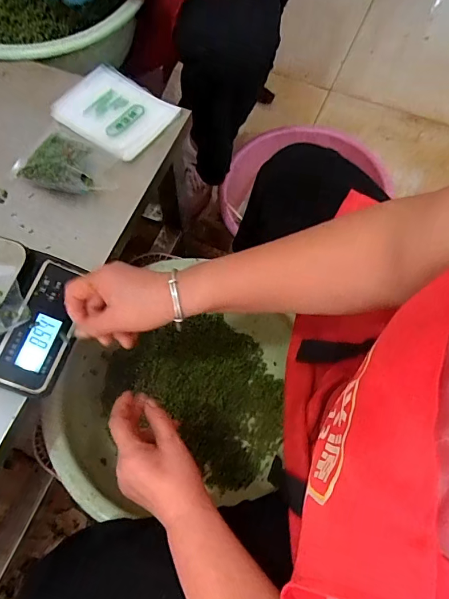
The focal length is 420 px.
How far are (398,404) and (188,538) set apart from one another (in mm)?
220

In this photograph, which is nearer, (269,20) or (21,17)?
(269,20)

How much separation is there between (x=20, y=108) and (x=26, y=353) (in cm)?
39.0

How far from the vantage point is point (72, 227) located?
52.5 cm

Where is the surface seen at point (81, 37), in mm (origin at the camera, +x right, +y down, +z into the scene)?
(-219, -398, 666)

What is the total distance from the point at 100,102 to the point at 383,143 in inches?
33.69

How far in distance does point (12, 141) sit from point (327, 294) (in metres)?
0.501

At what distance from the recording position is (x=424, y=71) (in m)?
1.383

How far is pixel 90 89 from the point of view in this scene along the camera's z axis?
617mm

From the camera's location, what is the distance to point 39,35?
2.484ft

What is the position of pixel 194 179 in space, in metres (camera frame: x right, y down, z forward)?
(-0.073, -0.281, 1.020)

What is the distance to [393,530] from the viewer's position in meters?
0.205

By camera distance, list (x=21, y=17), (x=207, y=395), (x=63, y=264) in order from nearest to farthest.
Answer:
(x=63, y=264)
(x=207, y=395)
(x=21, y=17)

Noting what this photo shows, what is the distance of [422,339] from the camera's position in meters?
0.231

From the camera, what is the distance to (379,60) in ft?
4.322

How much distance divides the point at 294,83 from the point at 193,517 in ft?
4.022

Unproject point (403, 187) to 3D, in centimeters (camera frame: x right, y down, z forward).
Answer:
(49.2, -30.3, 119.9)

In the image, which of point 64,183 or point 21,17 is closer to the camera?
point 64,183

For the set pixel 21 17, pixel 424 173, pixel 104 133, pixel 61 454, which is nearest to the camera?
pixel 61 454

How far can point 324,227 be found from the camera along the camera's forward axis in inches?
15.11

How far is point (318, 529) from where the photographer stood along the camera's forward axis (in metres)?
0.264

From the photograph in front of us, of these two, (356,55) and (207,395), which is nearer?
(207,395)

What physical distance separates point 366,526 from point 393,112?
1.276 m
